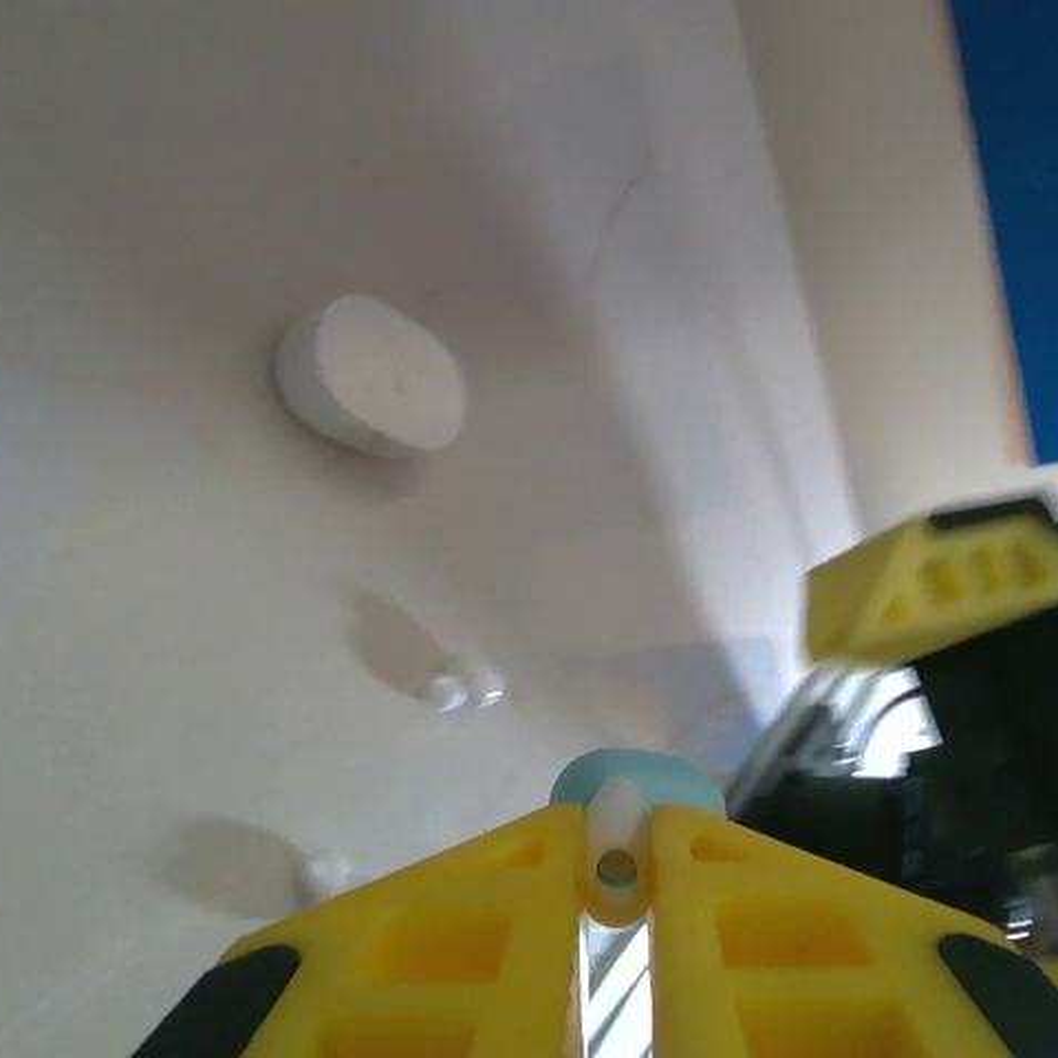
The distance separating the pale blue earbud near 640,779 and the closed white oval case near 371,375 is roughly 18 cm.
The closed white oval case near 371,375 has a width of 4 cm.
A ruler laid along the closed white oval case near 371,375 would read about 6 cm.
